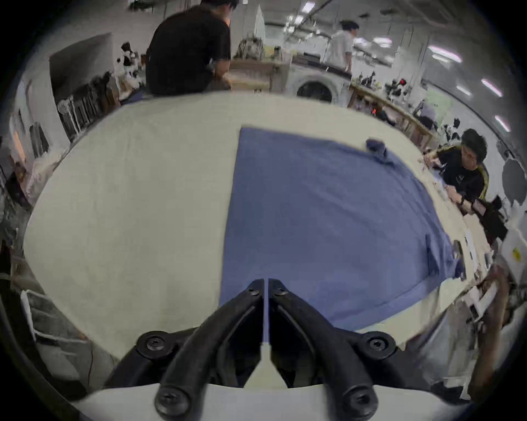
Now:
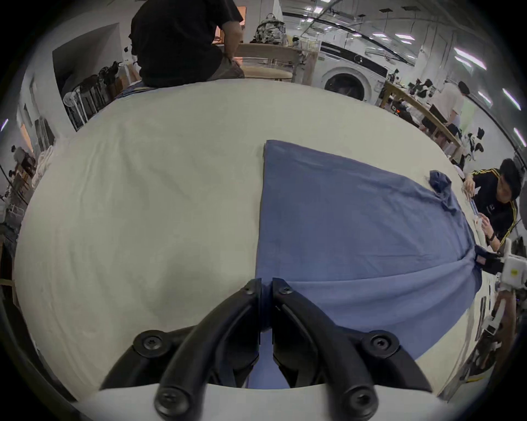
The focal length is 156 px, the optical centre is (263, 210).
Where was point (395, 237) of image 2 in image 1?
[328, 169]
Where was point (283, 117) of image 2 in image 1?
[256, 114]
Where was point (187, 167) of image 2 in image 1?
[202, 138]
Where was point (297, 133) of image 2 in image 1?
[264, 122]
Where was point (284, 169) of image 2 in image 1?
[255, 137]
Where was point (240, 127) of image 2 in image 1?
[230, 120]
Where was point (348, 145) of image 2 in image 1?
[299, 127]
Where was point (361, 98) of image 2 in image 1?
[330, 101]
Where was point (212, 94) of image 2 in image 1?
[208, 101]
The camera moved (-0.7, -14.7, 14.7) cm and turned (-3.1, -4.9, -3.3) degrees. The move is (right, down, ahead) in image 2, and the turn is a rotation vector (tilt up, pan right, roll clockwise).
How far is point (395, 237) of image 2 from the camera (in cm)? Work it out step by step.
In image 1: (328, 169)
Lens distortion: too large to triangulate
Depth ~ 17.5 cm
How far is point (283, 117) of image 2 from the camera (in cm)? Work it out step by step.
In image 1: (256, 114)
Lens distortion: too large to triangulate
Depth ~ 29.8 cm
